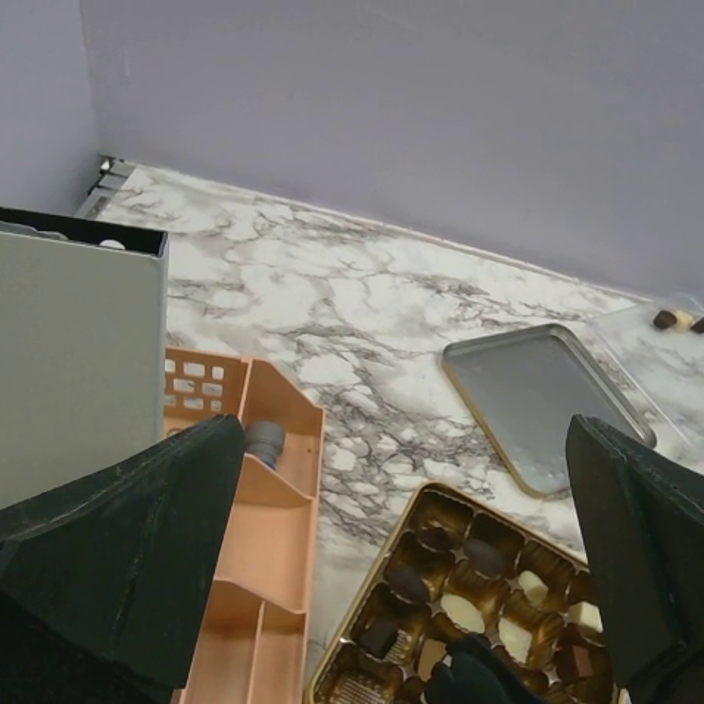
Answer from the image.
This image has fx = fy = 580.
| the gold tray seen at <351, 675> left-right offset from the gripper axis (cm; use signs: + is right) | -4 |
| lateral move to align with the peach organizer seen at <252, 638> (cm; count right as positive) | -10 |
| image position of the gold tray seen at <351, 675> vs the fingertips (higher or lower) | lower |
